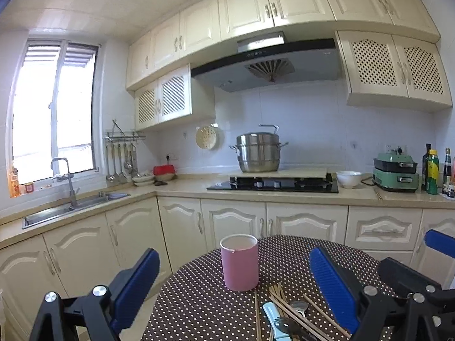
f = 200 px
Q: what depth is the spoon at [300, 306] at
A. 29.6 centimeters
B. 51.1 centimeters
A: A
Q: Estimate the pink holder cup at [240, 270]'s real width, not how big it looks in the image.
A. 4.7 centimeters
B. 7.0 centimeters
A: B
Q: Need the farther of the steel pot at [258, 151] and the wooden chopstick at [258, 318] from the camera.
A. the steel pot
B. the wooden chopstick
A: A
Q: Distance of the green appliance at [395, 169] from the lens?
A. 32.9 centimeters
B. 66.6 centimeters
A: B
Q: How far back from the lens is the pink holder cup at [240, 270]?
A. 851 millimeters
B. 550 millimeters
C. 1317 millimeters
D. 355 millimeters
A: D
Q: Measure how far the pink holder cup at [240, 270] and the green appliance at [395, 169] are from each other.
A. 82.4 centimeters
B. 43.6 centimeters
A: A
